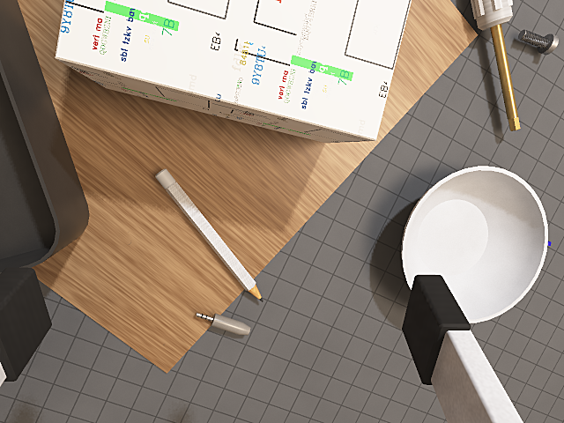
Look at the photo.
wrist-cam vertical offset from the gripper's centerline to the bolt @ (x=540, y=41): Up: 35 mm
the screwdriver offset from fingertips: Right: 176 mm, then up: 52 mm, then forward: 245 mm
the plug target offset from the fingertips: Left: 25 mm, then down: 152 mm, then forward: 147 mm
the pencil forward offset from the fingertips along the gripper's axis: 170 mm
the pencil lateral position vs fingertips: Left: 37 mm
